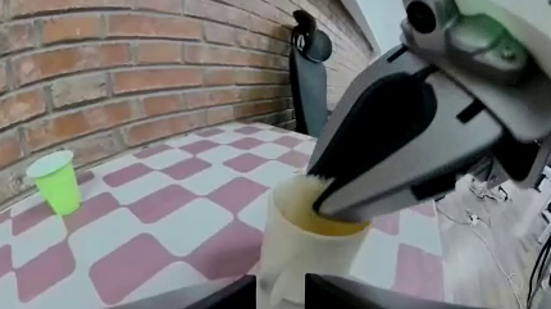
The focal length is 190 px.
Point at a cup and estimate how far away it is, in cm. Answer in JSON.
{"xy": [295, 251], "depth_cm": 12.5}
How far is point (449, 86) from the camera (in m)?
0.072
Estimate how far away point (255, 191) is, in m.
0.312
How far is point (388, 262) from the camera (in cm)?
21.2
